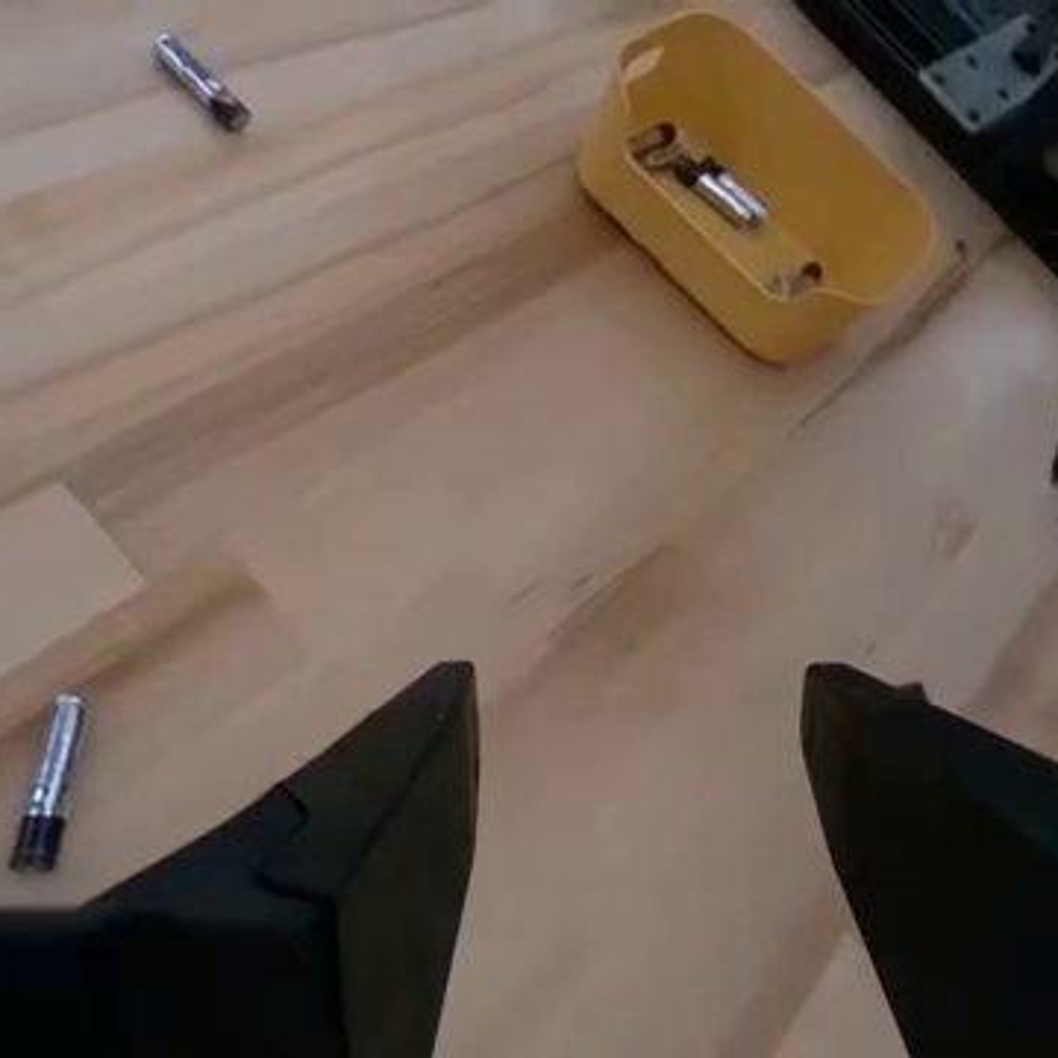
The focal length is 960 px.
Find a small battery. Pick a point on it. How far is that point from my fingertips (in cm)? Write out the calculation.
Where the fingertips would meet: pixel (641, 704), depth ≈ 11.0 cm
Small battery: pixel (39, 827), depth ≈ 23.3 cm
Ahead = object depth - fingertip depth = 23.3 - 11.0 = 12.3 cm
Right of the fingertips ≈ -13.6 cm
Down from the fingertips ≈ 5.2 cm
Straight-line distance = √(ahead² + right² + down²) = √(12.3² + (-13.6)² + 5.2²) = 19.1 cm
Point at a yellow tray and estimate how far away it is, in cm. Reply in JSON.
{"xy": [700, 77], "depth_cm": 45.1}
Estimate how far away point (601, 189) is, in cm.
42.0
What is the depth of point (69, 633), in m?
0.263
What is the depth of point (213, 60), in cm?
37.6
